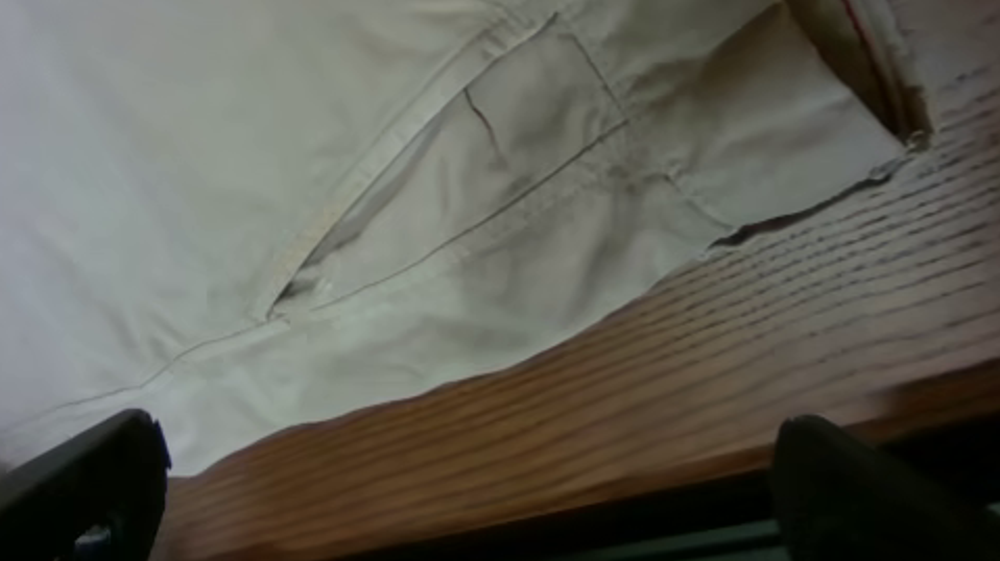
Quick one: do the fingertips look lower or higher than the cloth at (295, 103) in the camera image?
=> lower
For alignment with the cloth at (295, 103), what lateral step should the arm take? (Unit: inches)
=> left 1.9
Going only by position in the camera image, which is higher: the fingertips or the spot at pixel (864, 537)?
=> the fingertips
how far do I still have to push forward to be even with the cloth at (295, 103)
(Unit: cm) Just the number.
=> 11.0
